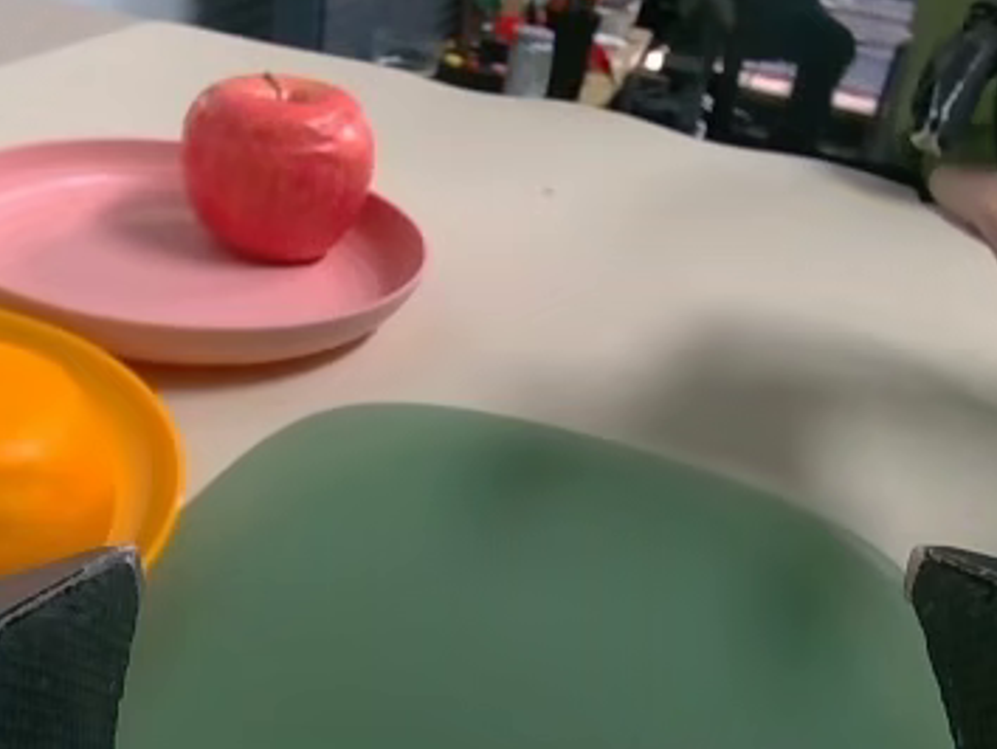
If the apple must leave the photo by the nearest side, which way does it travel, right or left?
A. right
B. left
B
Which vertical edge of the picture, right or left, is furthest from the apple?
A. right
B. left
A
